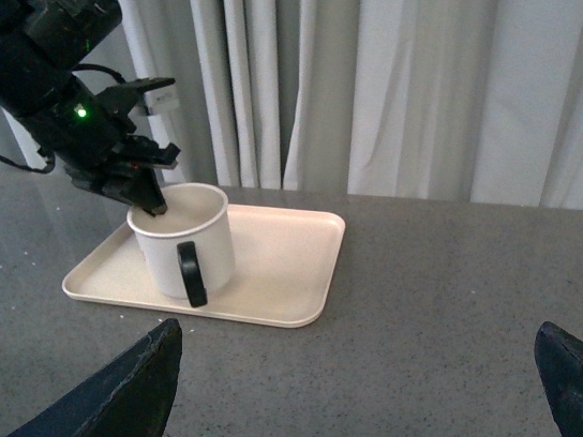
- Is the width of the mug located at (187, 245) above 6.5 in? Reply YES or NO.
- NO
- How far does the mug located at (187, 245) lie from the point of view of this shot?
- 40.1 cm
